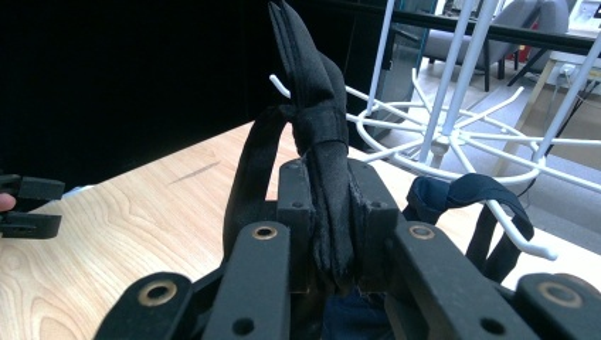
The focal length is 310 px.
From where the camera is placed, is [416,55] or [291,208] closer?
[291,208]

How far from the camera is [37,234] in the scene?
286 mm

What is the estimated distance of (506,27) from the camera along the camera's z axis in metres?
0.835

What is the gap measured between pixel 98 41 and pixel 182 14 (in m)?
0.279

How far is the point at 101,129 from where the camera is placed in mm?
933

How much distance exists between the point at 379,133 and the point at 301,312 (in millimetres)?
1807

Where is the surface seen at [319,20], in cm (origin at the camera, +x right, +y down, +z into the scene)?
(8.1, -61.0, 125.5)

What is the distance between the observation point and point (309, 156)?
0.310 feet

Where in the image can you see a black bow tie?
[319,128]

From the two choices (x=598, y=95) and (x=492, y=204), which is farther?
(x=598, y=95)

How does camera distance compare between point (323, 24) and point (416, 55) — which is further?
point (416, 55)

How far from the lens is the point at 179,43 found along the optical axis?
3.373ft

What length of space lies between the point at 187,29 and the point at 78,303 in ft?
3.182

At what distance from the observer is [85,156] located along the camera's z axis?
929mm

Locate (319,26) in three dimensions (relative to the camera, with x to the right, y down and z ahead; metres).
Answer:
(0.081, -0.592, 1.267)

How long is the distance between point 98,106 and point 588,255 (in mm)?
1121

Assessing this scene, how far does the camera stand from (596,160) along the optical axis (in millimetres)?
1140

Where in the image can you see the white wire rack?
(452, 133)

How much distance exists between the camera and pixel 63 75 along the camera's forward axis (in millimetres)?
806
